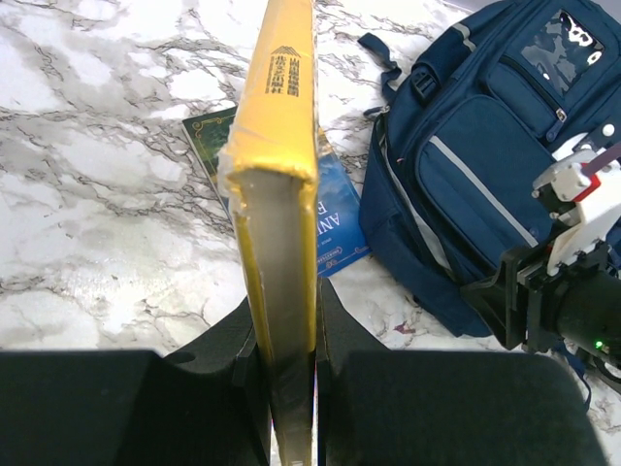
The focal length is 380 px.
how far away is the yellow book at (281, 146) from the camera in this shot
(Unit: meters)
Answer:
It's about 0.057 meters away.
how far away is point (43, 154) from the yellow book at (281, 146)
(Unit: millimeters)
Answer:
It's about 384 millimeters.
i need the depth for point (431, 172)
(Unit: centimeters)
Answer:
It's roughly 40.9 centimeters from the lens.
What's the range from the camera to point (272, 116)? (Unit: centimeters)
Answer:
It's 6.1 centimeters away.
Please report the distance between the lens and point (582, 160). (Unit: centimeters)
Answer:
Close to 25.3 centimeters.
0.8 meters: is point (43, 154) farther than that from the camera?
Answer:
nope
